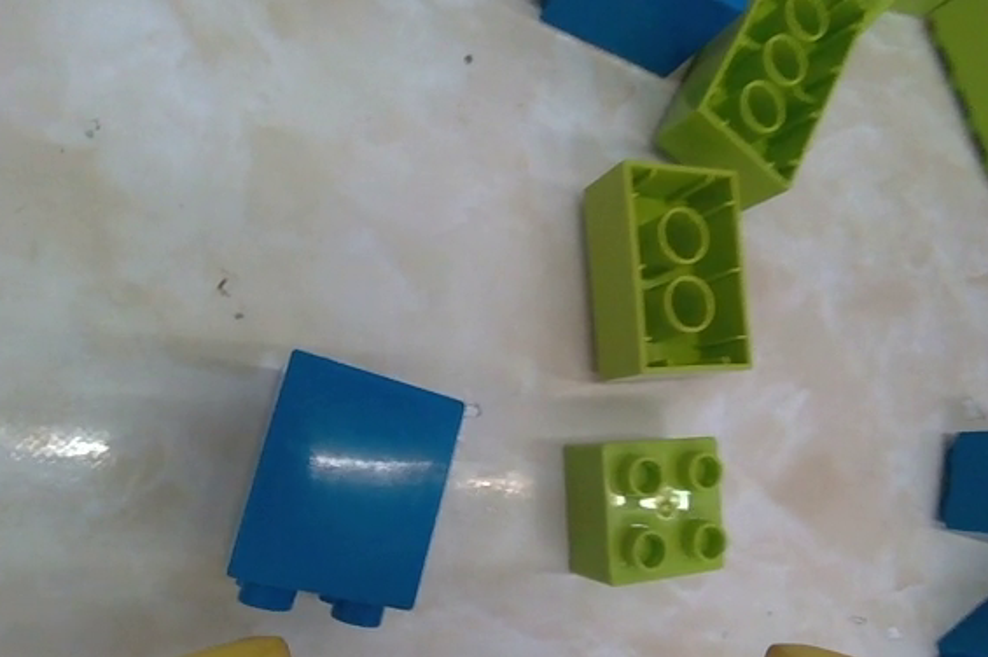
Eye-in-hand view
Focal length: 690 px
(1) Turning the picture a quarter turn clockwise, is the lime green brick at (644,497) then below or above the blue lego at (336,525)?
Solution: Below
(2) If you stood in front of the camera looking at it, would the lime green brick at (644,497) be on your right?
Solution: No
